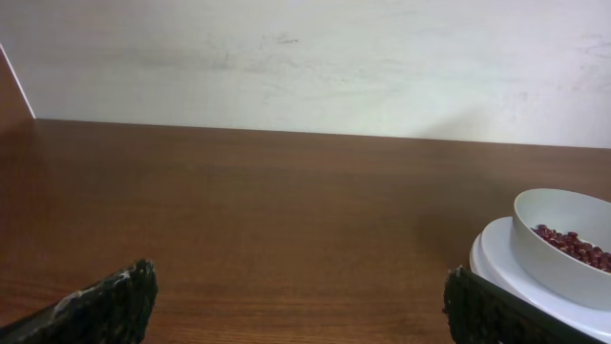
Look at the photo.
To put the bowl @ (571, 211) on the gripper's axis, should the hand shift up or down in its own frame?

Down

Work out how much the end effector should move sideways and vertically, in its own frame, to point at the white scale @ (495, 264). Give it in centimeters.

Right 17.5 cm, down 12.8 cm

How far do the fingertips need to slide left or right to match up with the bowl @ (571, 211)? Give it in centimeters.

Right 26.8 cm

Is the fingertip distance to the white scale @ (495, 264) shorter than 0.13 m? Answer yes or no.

No

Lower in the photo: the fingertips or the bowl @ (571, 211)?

The fingertips

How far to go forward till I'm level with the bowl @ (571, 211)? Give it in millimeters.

190 mm

